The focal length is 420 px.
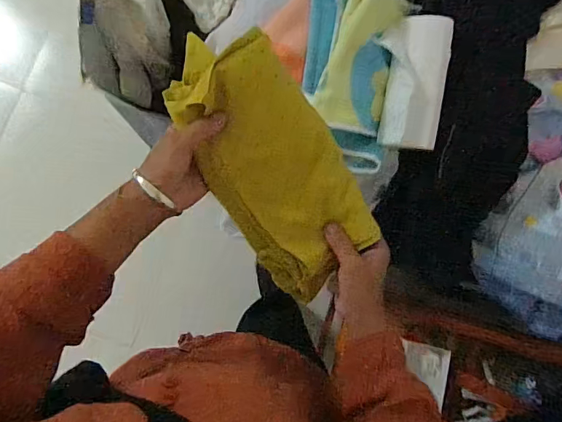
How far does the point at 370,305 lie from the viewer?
45.1cm

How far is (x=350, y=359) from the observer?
444 millimetres

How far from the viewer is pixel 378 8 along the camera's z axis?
0.549m

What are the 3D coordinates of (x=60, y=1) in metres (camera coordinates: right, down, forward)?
(-0.857, -0.818, 1.629)

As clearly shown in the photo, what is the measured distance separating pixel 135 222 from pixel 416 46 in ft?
1.410

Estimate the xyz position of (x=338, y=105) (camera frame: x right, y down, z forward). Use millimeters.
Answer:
(78, -143, 564)

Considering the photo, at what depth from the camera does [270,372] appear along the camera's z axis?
0.432 meters

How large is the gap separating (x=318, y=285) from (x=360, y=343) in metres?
0.074

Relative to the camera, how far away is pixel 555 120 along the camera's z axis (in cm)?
62.9

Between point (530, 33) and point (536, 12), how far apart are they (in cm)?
3.9

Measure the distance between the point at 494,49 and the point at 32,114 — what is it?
151.7 cm

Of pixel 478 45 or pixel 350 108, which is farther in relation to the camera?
pixel 478 45

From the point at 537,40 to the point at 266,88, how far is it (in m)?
0.487

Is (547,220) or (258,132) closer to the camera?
(258,132)

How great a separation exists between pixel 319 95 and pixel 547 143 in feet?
1.189

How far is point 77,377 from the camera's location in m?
0.441

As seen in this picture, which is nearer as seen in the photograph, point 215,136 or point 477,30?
point 215,136

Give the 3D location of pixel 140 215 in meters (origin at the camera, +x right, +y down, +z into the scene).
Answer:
(-0.134, 0.004, 0.397)

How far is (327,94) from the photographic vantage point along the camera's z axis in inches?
22.10

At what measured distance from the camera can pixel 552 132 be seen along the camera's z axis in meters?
0.635

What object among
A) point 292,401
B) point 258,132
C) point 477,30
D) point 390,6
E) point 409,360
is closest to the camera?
point 292,401

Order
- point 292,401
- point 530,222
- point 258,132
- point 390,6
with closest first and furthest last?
point 292,401
point 258,132
point 390,6
point 530,222

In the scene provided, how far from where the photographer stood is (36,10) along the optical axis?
5.344 feet
